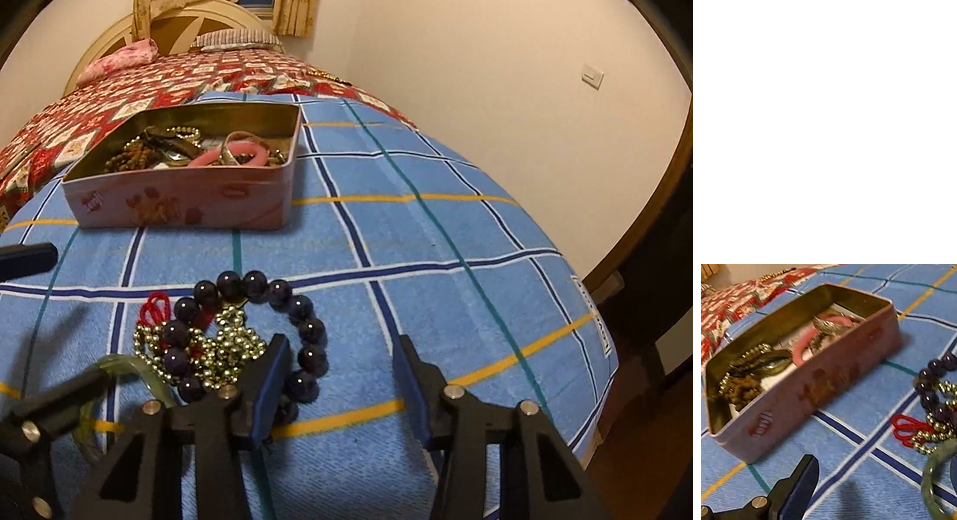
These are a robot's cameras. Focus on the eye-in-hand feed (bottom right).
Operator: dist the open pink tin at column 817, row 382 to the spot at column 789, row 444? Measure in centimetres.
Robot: 5.7 centimetres
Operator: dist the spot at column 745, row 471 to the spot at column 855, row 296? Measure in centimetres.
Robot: 21.5 centimetres
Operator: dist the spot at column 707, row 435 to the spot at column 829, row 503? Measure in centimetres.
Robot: 17.2 centimetres
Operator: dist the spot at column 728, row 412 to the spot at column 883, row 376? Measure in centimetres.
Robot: 17.3 centimetres
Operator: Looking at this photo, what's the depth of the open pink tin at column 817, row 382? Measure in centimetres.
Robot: 17.9 centimetres
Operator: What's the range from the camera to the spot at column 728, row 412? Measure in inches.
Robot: 9.1 inches
